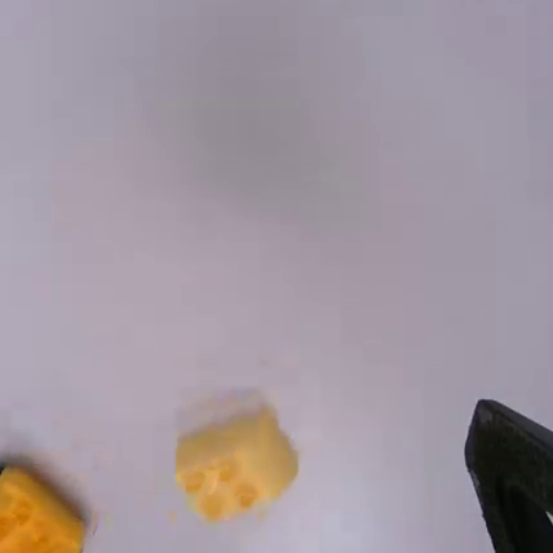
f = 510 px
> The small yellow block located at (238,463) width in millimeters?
51 mm.
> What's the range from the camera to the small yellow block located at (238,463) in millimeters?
211 mm.
